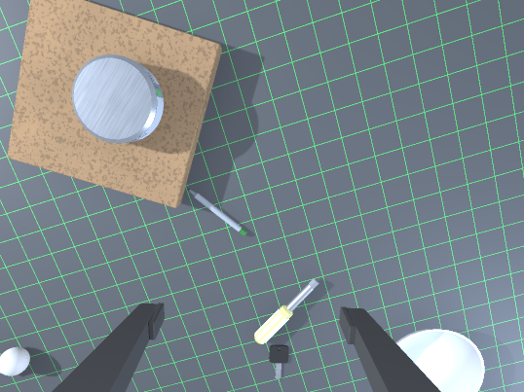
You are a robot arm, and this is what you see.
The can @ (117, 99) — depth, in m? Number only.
0.350
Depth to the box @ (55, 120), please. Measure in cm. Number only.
38.8
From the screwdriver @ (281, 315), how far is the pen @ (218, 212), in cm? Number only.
15.4
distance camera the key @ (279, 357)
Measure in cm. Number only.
47.5
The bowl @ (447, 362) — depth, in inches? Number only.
18.8
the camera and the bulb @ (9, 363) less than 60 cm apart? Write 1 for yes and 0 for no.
1
